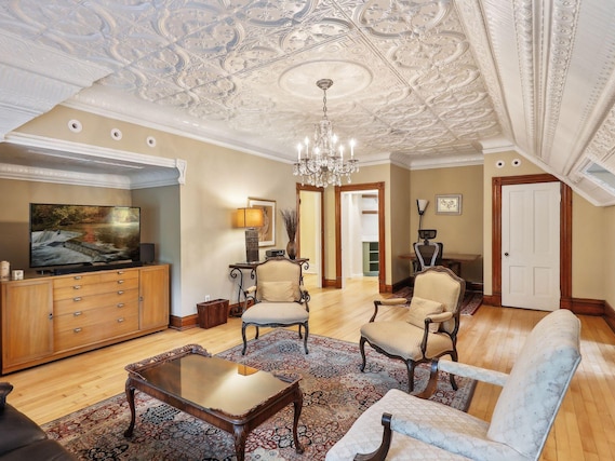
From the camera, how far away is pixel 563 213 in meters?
5.52

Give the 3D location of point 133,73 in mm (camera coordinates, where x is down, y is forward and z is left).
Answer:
(-1397, 3055, 1555)

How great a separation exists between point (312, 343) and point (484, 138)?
4237 millimetres

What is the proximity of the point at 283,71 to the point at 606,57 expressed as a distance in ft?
7.49

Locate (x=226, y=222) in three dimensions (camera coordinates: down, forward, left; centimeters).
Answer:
(-11, 518, 122)

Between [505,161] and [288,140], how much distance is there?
141 inches

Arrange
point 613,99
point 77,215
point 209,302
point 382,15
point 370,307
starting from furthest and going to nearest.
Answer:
1. point 370,307
2. point 209,302
3. point 77,215
4. point 382,15
5. point 613,99

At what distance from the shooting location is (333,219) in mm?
7669

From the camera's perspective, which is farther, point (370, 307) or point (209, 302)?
point (370, 307)

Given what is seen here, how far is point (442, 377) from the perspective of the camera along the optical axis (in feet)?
10.5

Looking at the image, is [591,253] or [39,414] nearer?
[39,414]

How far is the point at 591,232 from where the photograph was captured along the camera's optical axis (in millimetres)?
5397

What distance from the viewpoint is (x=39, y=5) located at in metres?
2.07

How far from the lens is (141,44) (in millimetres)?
2571

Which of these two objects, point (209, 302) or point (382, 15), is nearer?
point (382, 15)

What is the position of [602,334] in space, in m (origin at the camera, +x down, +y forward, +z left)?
(1.29, 4.48, -3.65)

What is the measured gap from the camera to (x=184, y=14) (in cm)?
222

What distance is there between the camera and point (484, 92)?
12.2 ft

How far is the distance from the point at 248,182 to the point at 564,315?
15.1 feet

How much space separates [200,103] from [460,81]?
2707mm

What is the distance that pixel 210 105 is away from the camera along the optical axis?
3947 mm

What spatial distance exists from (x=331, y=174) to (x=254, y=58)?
1.36m

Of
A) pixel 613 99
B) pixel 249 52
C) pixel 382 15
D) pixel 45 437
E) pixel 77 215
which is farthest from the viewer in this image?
pixel 77 215
